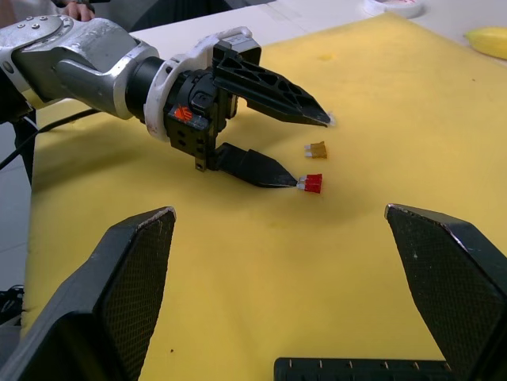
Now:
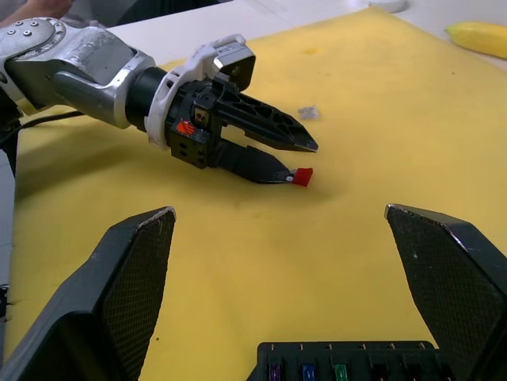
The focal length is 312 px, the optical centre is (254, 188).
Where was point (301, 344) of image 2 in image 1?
[320, 361]
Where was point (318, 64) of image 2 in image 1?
[334, 70]
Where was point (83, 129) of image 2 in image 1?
[97, 133]
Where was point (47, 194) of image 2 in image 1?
[60, 198]
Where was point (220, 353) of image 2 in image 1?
[234, 367]
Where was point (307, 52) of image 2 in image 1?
[322, 58]
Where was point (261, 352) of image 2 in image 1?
[278, 369]
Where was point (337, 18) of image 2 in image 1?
[352, 24]
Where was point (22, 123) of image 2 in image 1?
[39, 127]
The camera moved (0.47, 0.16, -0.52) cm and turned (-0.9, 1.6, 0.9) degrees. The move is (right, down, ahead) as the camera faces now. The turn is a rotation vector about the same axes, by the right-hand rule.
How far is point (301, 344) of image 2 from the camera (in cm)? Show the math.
Same point in image 1: (320, 361)
Lens distortion: small
Corrected for the turn = (320, 361) rotated by (0.9, -1.6, -0.9) degrees = (313, 353)
Shift in x = 313 - 301 = 12 px
Pixels from centre = 313 - 254 = 59 px
Depth = (focal length * move right - pixels from centre * move ahead) / shift = (312 * 0.47 - 59 * (-0.52)) / 12 = (146.64 - (-30.68)) / 12 = 177.32 / 12 = 14.8 cm
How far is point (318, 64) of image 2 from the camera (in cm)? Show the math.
Same point in image 1: (334, 70)
Lens distortion: small
Corrected for the turn = (334, 70) rotated by (0.9, -1.6, -0.9) degrees = (323, 64)
Shift in x = 323 - 318 = 5 px, too small to triangulate
Estimated depth ≈ 37.1 cm
